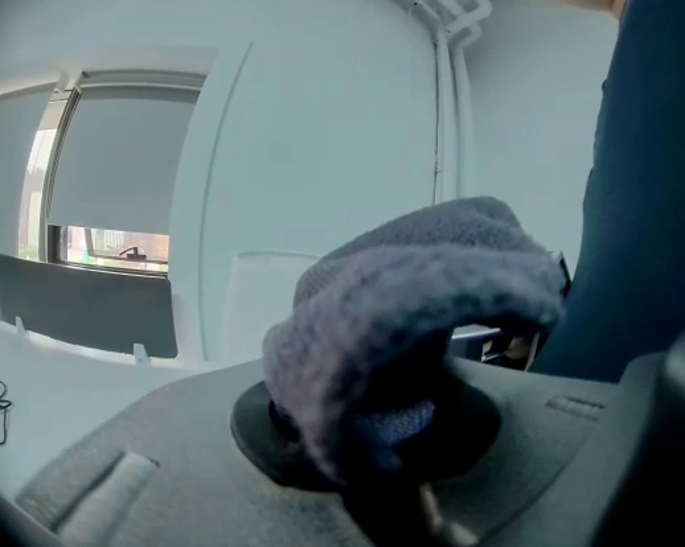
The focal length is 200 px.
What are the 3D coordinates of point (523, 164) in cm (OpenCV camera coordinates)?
(97.5, -57.3, 72.3)

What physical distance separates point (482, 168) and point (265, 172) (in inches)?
46.52

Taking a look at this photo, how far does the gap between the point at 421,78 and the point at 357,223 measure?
40.90 inches

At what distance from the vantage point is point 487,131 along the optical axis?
33.68 inches

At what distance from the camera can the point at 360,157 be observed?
0.752 m

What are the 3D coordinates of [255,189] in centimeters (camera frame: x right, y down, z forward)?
(-29.5, -27.2, 61.1)

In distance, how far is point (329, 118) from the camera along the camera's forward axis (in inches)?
25.96

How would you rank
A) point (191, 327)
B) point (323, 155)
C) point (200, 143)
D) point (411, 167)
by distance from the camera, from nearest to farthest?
point (200, 143) → point (191, 327) → point (323, 155) → point (411, 167)

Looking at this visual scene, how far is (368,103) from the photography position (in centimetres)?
71.1

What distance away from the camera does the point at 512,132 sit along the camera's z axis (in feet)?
2.400

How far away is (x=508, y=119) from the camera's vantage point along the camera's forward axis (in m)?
0.732

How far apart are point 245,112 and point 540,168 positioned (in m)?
1.381

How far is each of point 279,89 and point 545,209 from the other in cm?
132.0

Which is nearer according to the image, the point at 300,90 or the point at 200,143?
the point at 200,143

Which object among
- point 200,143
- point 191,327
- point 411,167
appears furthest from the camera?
point 411,167

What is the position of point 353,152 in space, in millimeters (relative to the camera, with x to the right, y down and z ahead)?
(38, -501, 735)

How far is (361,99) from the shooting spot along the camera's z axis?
0.694m

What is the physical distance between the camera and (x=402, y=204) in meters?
0.893

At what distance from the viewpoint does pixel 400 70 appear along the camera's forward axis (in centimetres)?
73.8

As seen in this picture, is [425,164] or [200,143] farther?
[425,164]

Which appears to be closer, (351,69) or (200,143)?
(200,143)

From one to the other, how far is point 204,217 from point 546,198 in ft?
4.797

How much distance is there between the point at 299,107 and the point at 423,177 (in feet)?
2.301
